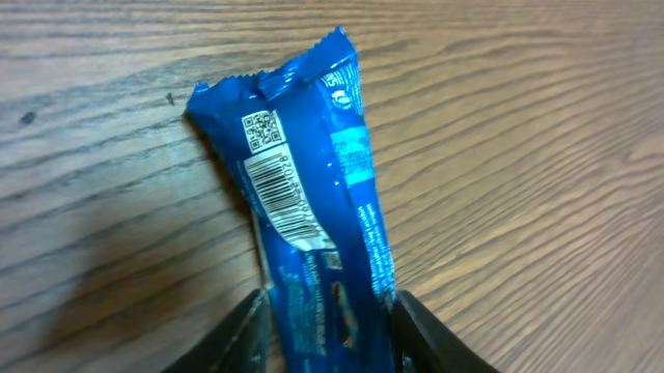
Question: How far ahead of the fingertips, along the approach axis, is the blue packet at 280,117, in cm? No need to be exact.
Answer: 3

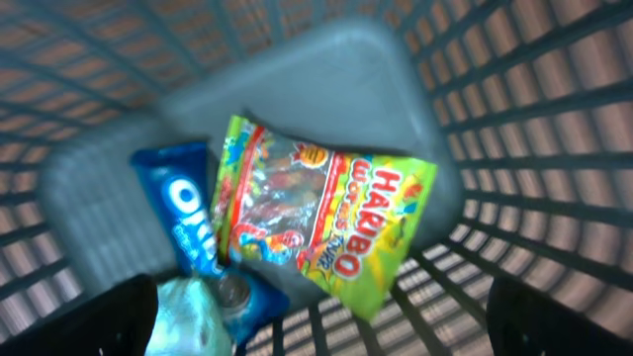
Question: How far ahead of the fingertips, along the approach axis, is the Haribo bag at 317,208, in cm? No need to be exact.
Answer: 17

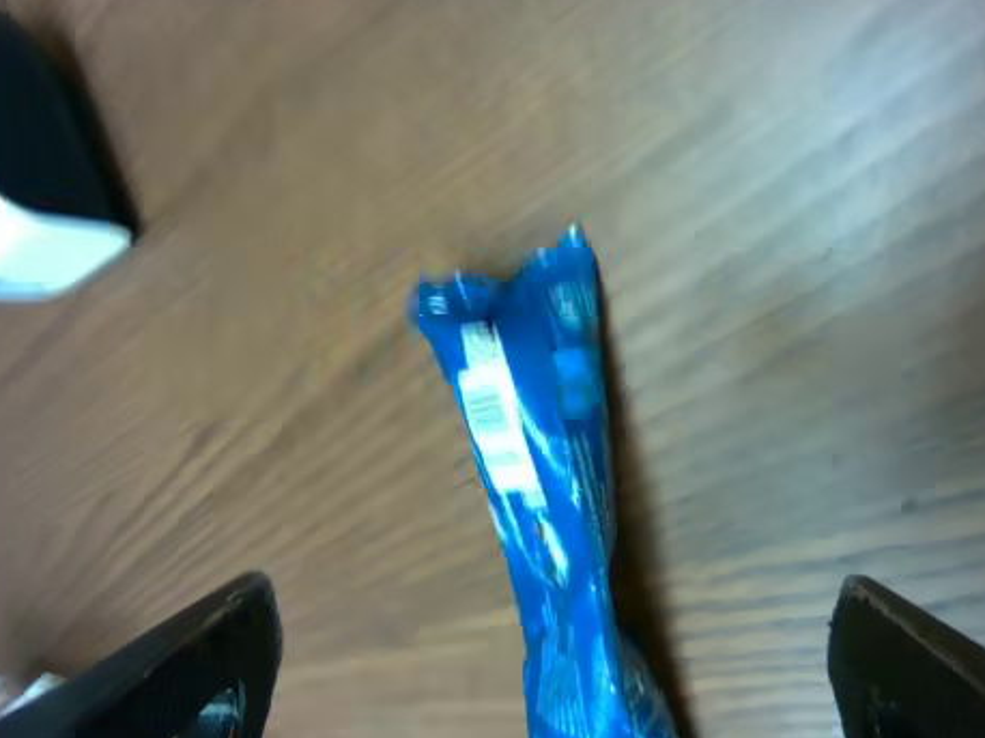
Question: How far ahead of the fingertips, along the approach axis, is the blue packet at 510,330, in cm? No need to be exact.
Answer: 12

